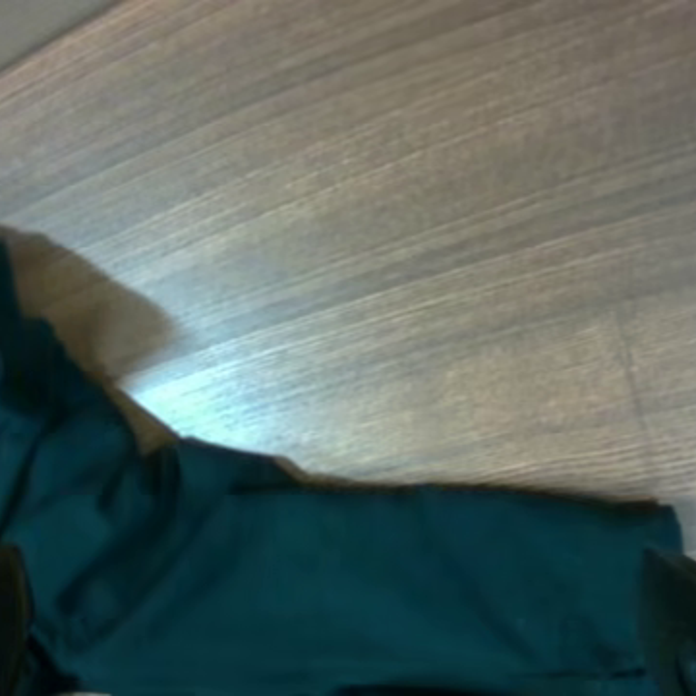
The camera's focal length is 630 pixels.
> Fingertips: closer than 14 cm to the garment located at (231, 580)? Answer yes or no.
no
